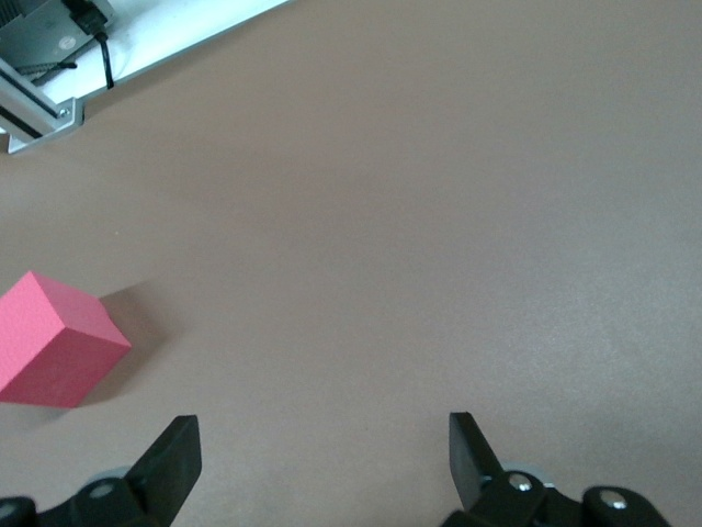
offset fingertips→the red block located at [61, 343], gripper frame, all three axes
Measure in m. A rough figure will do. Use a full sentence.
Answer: The end effector reaches the red block located at [61, 343] with its fingertips after moving 0.17 metres left, 0.00 metres up and 0.10 metres forward.
